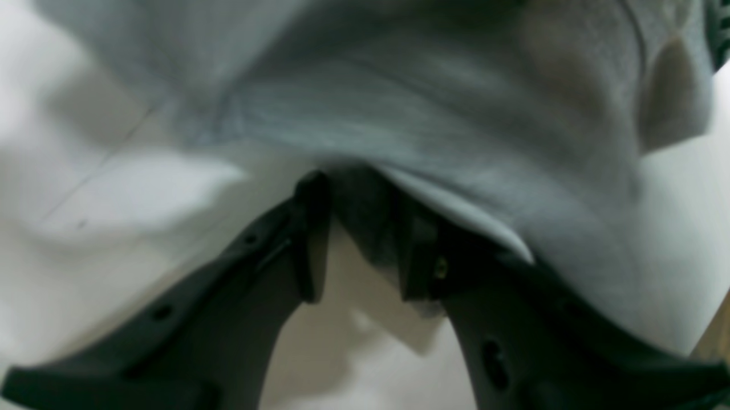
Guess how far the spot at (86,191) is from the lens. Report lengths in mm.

96 millimeters

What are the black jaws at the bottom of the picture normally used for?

Gripping and picking things up

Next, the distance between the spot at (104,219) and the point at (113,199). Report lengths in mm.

7 millimeters

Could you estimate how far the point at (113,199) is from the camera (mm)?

98 millimeters

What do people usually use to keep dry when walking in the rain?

An umbrella or raincoat

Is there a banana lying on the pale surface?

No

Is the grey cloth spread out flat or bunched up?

Bunched up

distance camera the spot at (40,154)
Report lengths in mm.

93 millimeters

